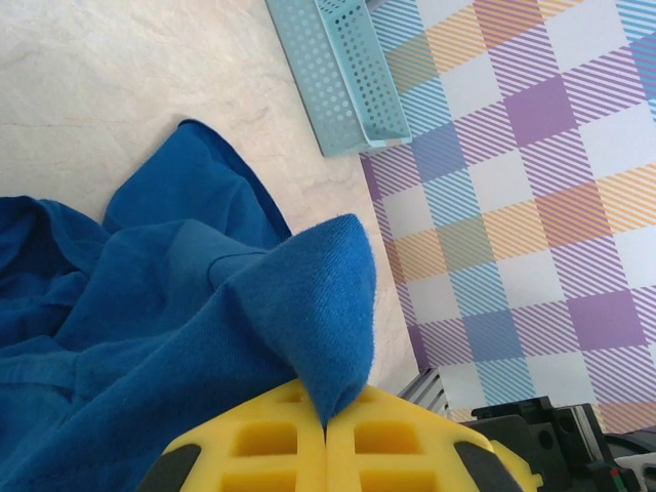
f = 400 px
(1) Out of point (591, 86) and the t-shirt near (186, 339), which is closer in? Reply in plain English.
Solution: The t-shirt near (186, 339).
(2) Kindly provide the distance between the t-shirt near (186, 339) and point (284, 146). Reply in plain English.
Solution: Somewhere around 492 millimeters.
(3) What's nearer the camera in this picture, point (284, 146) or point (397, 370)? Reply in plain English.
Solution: It looks like point (284, 146) is nearer.
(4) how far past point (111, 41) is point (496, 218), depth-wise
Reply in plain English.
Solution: About 324 millimeters.
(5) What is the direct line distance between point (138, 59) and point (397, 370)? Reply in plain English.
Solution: Around 560 millimeters, point to point.
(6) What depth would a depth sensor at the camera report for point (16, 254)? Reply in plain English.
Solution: Maybe 263 millimeters.
